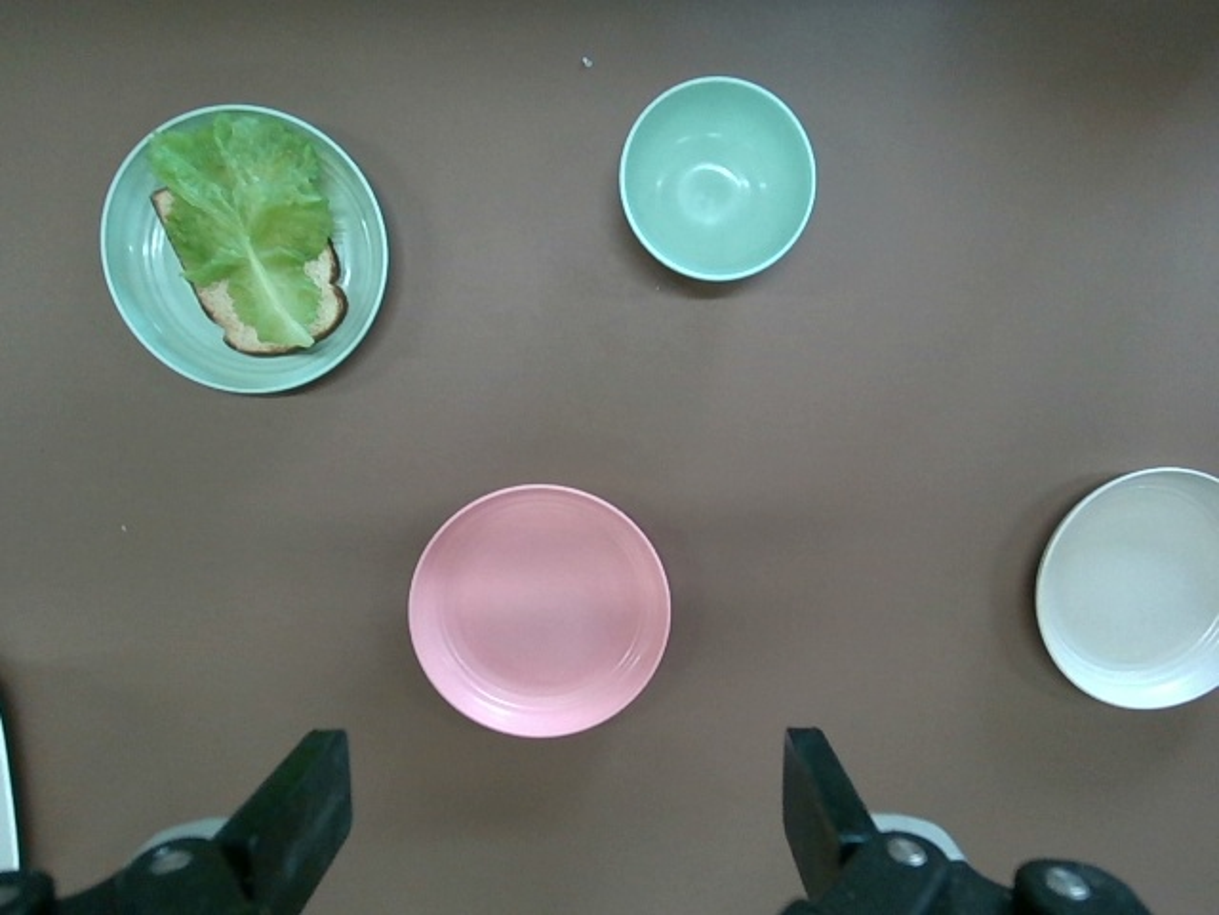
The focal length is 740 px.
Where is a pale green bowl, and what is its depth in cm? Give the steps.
Pixel: (719, 176)
Endpoints: (619, 180), (816, 180)
Apparent size = 816 − 619 = 197 px
Actual size ≈ 13.6 cm
Distance from the camera = focal length × actual size ÷ apparent size = 740 × 13.6 ÷ 197 = 51.1 cm
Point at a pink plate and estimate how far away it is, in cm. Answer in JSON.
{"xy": [538, 607], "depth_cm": 58.4}
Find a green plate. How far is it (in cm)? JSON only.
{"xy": [366, 229], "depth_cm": 53.8}
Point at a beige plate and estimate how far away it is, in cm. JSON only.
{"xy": [1134, 589], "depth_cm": 59.8}
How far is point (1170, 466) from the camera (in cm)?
59.1
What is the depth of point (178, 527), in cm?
56.8
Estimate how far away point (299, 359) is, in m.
0.551
